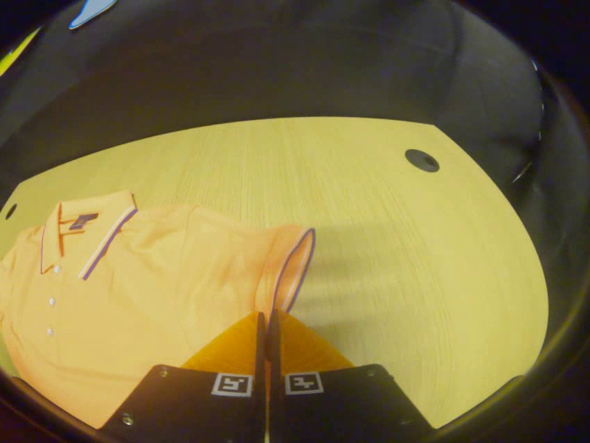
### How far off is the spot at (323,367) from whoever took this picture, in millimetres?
76 mm

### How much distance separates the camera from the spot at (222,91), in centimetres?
28.8 cm

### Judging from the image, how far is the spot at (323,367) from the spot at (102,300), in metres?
0.201 m

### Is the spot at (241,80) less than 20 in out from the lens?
Yes

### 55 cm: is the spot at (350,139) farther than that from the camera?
No

